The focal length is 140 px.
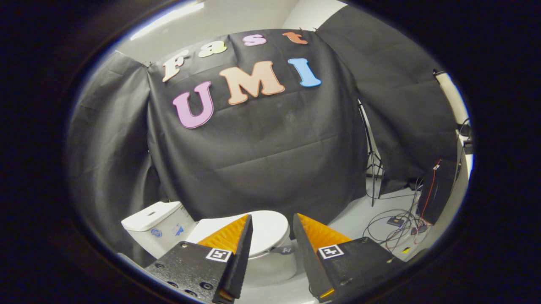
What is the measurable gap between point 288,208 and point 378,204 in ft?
2.13

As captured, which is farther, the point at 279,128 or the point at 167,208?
the point at 279,128

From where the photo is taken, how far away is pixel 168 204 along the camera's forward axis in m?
0.44

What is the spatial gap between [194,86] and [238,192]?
822mm

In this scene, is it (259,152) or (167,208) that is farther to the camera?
(259,152)

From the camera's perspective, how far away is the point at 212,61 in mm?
662

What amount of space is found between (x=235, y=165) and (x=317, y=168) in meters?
0.44

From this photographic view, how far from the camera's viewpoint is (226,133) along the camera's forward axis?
690 millimetres

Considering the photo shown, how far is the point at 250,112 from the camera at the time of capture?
69.7cm

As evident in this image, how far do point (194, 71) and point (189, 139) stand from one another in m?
0.59

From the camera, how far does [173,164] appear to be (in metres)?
0.66

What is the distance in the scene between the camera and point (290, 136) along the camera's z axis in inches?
28.20

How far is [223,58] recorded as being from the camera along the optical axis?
66.7 cm

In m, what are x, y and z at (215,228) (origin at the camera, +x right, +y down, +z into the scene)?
(-0.246, 0.349, 0.447)

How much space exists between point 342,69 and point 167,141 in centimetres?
140.3

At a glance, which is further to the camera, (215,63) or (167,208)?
(215,63)

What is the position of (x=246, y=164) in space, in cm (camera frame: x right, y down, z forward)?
(-14.6, 5.6, 69.4)

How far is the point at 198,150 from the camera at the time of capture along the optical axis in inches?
26.53

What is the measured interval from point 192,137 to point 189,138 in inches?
0.76

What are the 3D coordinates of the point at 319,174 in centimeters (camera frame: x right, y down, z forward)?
(25.3, 12.4, 73.4)

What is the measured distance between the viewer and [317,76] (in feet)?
2.40
